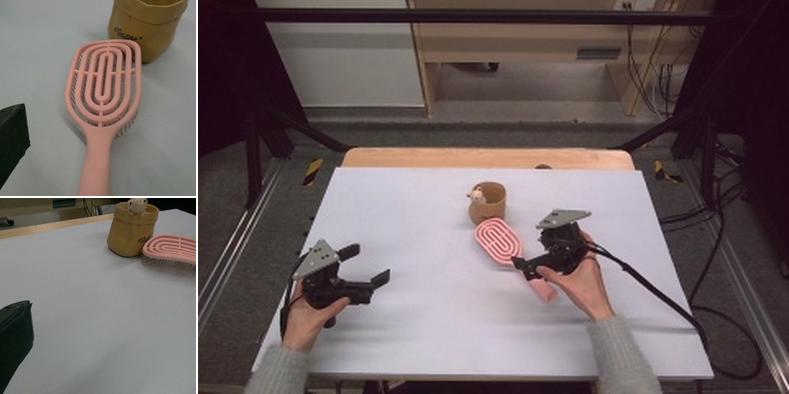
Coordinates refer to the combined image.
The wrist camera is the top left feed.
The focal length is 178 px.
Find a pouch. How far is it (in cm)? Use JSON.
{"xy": [145, 24], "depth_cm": 18.1}
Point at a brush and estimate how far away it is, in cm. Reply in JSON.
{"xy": [104, 93], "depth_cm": 16.6}
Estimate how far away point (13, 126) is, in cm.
7.7
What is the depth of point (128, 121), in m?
0.154
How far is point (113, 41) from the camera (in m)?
0.207
